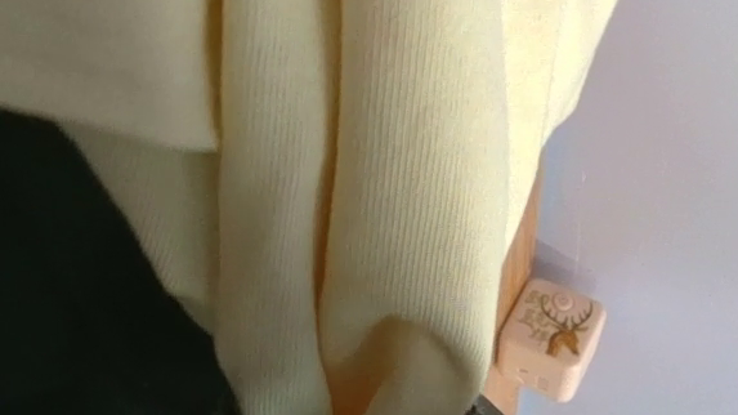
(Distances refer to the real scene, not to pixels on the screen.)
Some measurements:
dist the spot at x=369, y=196 to the spot at x=554, y=251? Roughly is fine. Tell me briefly. Answer: Best guess: 47 cm.
how far between the spot at x=148, y=63 and the spot at x=153, y=361
Roughly is fine. Tell me briefly. Answer: My estimate is 6 cm.
What's the range from the camera to the spot at x=369, y=196? Roughly is fine. Tell me briefly. Answer: The depth is 10 cm.
What's the z-distance of the spot at x=148, y=63 from the camera? Roughly is fine. Tell me briefly. Answer: 8 cm from the camera.
Work out how far the spot at x=680, y=68 is from the camera's viewpoint. Roughly is fine. Tell me briefly. Answer: Depth: 38 cm.
What's the z-distance of the spot at x=161, y=197 from the camera? Roughly is fine. Tell me briefly. Answer: Roughly 10 cm.
